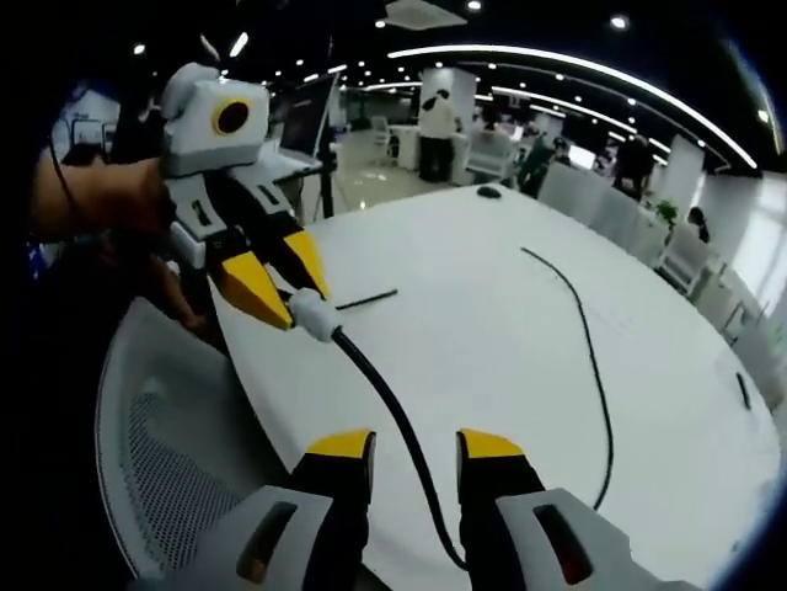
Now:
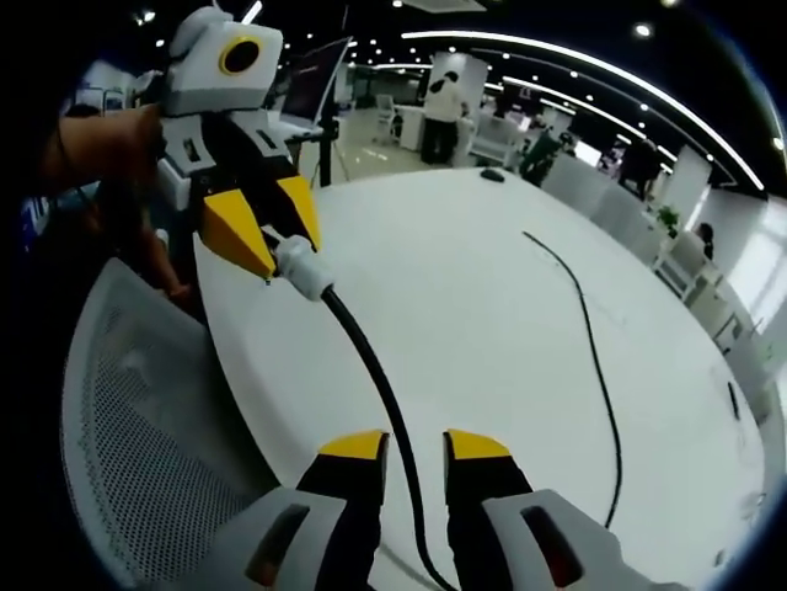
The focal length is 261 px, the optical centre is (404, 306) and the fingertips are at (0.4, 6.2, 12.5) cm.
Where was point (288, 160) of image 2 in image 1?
[290, 215]
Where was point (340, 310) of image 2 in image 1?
[349, 347]
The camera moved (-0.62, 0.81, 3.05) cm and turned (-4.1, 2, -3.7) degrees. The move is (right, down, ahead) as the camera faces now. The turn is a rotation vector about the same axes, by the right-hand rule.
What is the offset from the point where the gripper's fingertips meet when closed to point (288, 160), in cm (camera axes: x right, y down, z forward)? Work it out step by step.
Match in image 1: (290, 215)
Lens distortion: too large to triangulate
Depth by eye ≈ 13.1 cm
Right of the camera ≈ -7.2 cm
Down from the camera ≈ -9.0 cm
From the fingertips = (right, down, depth) - fingertips = (-7.2, -9.0, 13.1) - (0.4, 6.2, 12.5) = (-7.6, -15.2, 0.6) cm
Between the fingers? no
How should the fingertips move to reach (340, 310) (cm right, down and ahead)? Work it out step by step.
Match in image 1: (349, 347)
Lens distortion: small
Without the rotation = (349, 347) rotated by (4.1, -2, 3.7) degrees = (338, 324)
Disparity in y = 324 - 310 = 14 px
Pixels from centre = 324 - 306 = 18 px
Depth = (focal length · move down - pixels from centre · move ahead) / disparity = (261 · 0.81 - 18 · 3.05) / 14 = (211.41 - 54.9) / 14 = 156.51 / 14 = 11.2 cm
Right of the camera = (x - centre x) · depth / focal length = (340 - 404) · 11.2 / 261 = -2.7 cm
Down from the camera = (y - centre y) · depth / focal length = (310 - 306) · 11.2 / 261 = 0.2 cm
From the fingertips = (right, down, depth) - fingertips = (-2.7, 0.2, 11.2) - (0.4, 6.2, 12.5) = (-3.1, -6.0, -1.3) cm
Between the fingers? no
